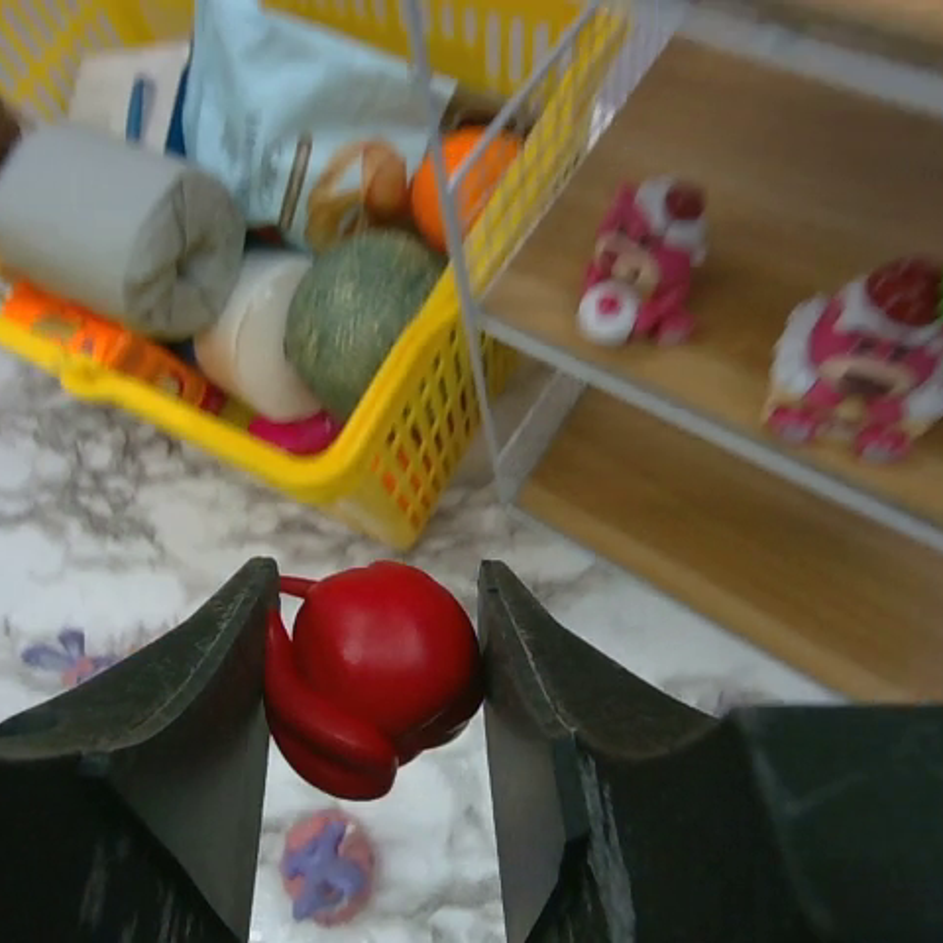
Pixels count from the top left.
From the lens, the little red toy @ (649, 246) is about 0.259 m away.
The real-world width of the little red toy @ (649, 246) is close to 0.034 m.
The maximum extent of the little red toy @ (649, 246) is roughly 0.058 m.
